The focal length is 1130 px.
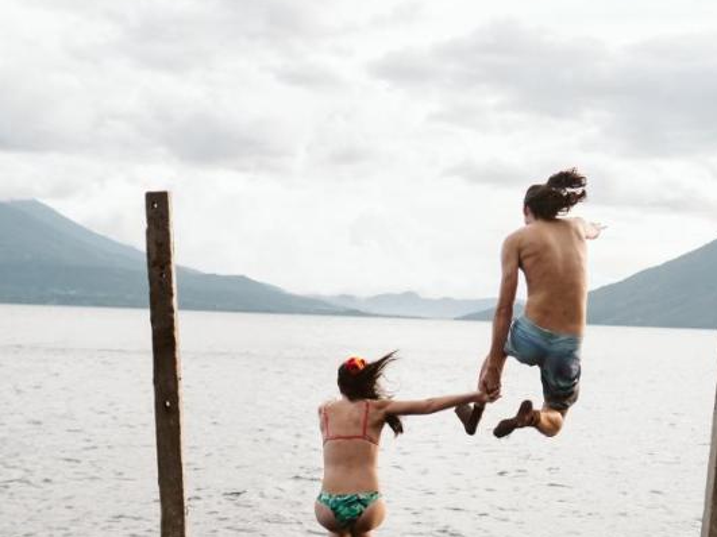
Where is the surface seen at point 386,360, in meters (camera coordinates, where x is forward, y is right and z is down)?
(10.00, 0.25, 0.83)

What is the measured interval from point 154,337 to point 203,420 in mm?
54737

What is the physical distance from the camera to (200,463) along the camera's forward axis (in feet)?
149

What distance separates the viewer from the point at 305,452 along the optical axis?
163 ft

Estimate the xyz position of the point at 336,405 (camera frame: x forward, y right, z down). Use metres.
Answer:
(10.33, -0.20, 1.27)

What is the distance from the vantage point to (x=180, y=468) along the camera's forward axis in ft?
30.9

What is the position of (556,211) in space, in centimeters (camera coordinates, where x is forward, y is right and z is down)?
(925, 161, -46)

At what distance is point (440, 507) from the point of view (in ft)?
118

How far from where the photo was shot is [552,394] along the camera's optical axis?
9.31m

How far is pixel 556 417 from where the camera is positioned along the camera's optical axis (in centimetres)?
910

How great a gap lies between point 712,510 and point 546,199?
3.08 metres

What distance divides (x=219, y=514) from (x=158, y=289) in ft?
83.7

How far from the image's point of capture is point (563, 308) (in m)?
9.04

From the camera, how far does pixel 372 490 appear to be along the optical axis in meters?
10.2

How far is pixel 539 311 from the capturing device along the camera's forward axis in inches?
358
